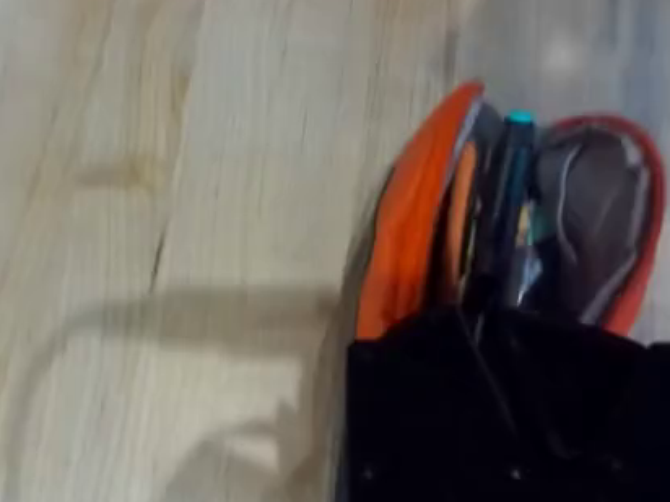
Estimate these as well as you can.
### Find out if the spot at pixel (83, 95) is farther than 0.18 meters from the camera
yep

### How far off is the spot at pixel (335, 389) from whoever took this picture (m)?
0.279 meters

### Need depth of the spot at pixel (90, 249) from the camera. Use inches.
11.2 inches

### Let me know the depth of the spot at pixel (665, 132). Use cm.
32.2 centimeters

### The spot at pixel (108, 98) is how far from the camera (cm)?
30.4 centimeters

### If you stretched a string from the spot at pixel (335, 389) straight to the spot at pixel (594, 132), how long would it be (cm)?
15.8 centimeters

